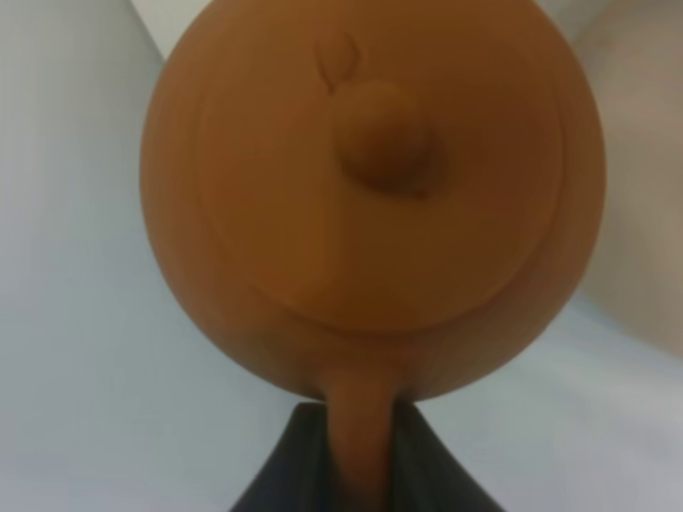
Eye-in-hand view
### Give the depth of the spot at pixel (66,476) relative to the camera.
24.6 cm

### State how much farther from the camera the spot at pixel (76,148) is than the spot at pixel (671,241).
4.7 cm

### How far apart, point to point, are the spot at pixel (623,155) and the spot at pixel (671,241)?
2.5 cm

### What's the z-distance of the spot at pixel (623,155) from the camera?
15.5 cm

### Depth-wise, the spot at pixel (510,451) or the spot at pixel (655,191): which comes first?
the spot at pixel (655,191)

### Checking: how far is the spot at pixel (655,191) from the spot at pixel (76,148)?
16.7 cm

### What's the as-the-crow-flies distance from the spot at pixel (510,451) to the spot at pixel (673,49)?
14.5 cm

### What's the range from the camera to the spot at pixel (673,49)?
14.5 cm

